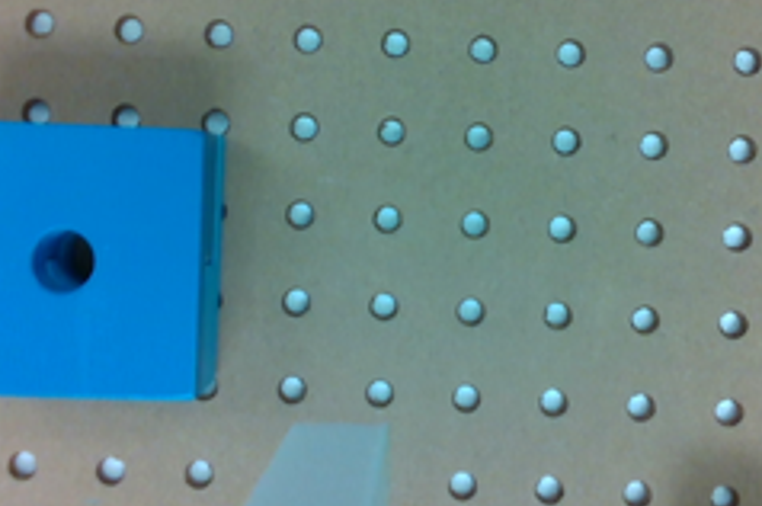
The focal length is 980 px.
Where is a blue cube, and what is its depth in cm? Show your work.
Location: (68, 261)
Endpoints: (70, 394), (80, 125)
Size in pixels = √((80 − 70)² + (394 − 125)²) = 269 px
Actual size ≈ 6.9 cm
Depth = focal length × actual size / size in pixels = 980 × 6.9 / 269 = 25.1 cm
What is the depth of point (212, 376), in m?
0.278
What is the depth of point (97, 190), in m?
0.254
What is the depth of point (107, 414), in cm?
28.4
